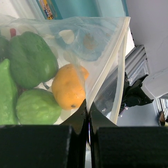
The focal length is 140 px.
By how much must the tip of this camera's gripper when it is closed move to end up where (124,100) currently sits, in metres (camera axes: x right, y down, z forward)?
(0.129, 0.037, 0.292)

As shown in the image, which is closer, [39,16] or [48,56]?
[48,56]

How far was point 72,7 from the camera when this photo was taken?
37.3 cm

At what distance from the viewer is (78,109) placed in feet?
0.363

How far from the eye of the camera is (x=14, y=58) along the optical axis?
0.238 m

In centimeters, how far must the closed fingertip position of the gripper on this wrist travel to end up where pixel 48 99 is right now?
8.9

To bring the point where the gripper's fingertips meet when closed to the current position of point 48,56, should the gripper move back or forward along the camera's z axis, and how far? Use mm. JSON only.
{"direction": "forward", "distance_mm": 89}

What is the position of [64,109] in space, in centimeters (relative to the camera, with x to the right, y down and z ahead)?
(-3.0, 3.9, 21.0)

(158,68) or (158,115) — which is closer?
(158,68)

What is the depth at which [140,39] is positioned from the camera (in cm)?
64.0

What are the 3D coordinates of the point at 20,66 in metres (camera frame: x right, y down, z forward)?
(-0.108, -0.030, 0.238)

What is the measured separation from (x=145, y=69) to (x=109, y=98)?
1.086ft

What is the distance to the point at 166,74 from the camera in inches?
14.12

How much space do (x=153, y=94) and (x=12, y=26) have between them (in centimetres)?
38.4

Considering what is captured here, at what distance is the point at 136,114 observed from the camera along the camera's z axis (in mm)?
640

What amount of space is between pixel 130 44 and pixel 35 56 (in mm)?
455

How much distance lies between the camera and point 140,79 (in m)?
0.439

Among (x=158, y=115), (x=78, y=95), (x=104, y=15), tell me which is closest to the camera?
(x=78, y=95)

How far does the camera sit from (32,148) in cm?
3.1

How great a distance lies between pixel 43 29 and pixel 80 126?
0.248 meters

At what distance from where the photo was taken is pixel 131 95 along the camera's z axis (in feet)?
1.372

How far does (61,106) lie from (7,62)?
0.112 meters

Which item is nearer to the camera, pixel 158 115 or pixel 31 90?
pixel 31 90

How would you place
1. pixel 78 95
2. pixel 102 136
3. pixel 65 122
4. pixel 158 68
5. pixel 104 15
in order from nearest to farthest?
1. pixel 102 136
2. pixel 65 122
3. pixel 78 95
4. pixel 104 15
5. pixel 158 68

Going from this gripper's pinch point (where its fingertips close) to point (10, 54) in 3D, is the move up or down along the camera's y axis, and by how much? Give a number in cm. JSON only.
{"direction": "up", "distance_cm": 6.9}

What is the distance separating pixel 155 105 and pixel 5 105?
79.8 centimetres

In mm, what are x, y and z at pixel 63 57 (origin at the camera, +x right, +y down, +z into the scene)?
(-35, -46, 244)
